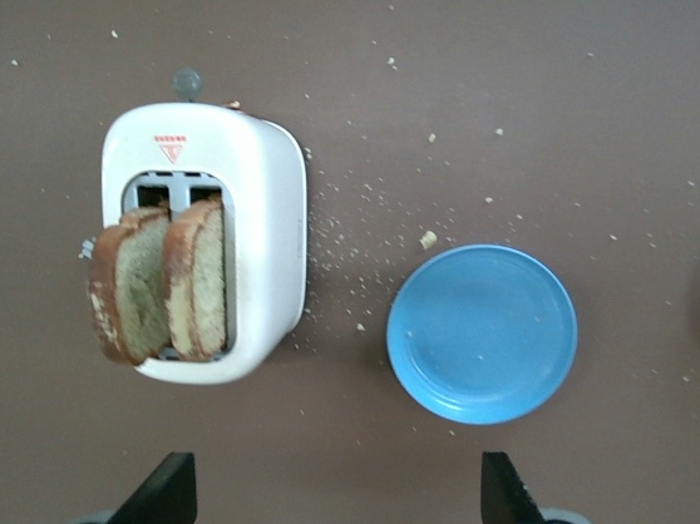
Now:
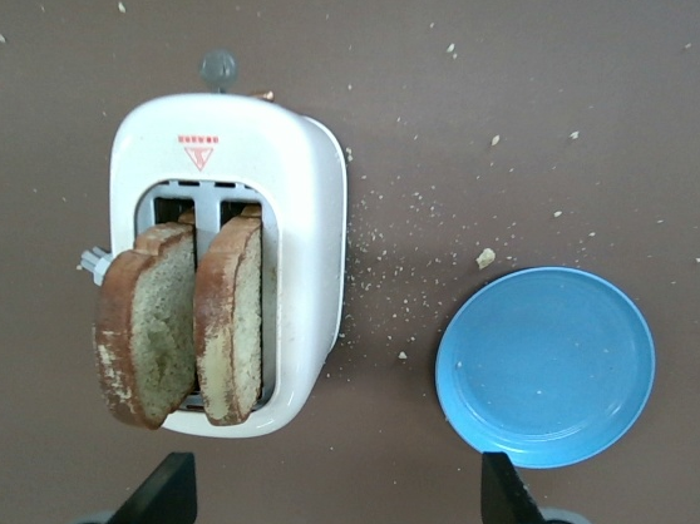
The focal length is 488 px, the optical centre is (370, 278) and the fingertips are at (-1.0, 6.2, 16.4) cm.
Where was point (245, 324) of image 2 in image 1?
[208, 283]
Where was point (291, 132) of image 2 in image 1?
[244, 131]
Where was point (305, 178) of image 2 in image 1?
[256, 167]
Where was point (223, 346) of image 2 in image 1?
[185, 292]
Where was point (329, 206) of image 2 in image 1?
[284, 192]
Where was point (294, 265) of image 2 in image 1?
[248, 237]
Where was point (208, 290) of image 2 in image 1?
[172, 248]
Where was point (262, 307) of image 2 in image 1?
[225, 273]
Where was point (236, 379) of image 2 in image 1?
[197, 321]
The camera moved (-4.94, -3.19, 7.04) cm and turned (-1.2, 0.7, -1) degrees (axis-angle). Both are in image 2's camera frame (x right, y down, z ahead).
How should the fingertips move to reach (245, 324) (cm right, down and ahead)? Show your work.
In image 1: (208, 283)
Lens distortion: small
Without the rotation = (208, 283) rotated by (1.2, -0.7, 1) degrees = (201, 270)
Parallax in y = 270 - 324 = -54 px
Pixels from centre = 270 - 278 = -8 px
Depth = (focal length * move down - pixels from centre * move ahead) / parallax = (488 * (-3.19) - (-8) * 7.04) / (-54) = (-1556.72 - (-56.32)) / (-54) = -1500.4 / (-54) = 27.8 cm
Right of the camera = (x - centre x) * depth / focal length = (245 - 370) * 27.8 / 488 = -7.1 cm
Down from the camera = (y - centre y) * depth / focal length = (324 - 278) * 27.8 / 488 = 2.6 cm
From the fingertips = (right, down, depth) - fingertips = (-7.1, 2.6, 27.8) - (-1.0, 6.2, 16.4) = (-6.1, -3.6, 11.4) cm
If I closed now, would that point be between the fingertips? no
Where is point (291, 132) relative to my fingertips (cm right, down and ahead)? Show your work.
In image 1: (244, 131)
Lens distortion: small
Without the rotation = (244, 131) rotated by (1.2, -0.7, 1) degrees = (239, 117)
Parallax in x = 239 - 291 = -52 px
Pixels from centre = 239 - 370 = -131 px
Depth = (focal length * move right - pixels from centre * move ahead) / parallax = (488 * (-4.94) - (-131) * 7.04) / (-52) = (-2410.72 - (-922.24)) / (-52) = -1488.48 / (-52) = 28.6 cm
Right of the camera = (x - centre x) * depth / focal length = (291 - 370) * 28.6 / 488 = -4.6 cm
Down from the camera = (y - centre y) * depth / focal length = (132 - 278) * 28.6 / 488 = -8.6 cm
From the fingertips = (right, down, depth) - fingertips = (-4.6, -8.6, 28.6) - (-1.0, 6.2, 16.4) = (-3.6, -14.8, 12.2) cm
If I closed now, would that point be between the fingertips? no
